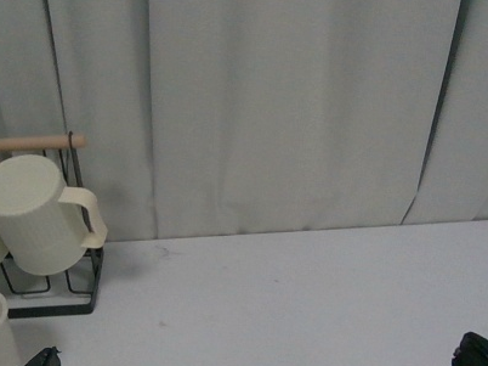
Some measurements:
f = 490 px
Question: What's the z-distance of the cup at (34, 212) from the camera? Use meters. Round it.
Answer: 0.42

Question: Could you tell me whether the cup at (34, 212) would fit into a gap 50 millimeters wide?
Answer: No

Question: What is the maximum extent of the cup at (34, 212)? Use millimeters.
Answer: 115

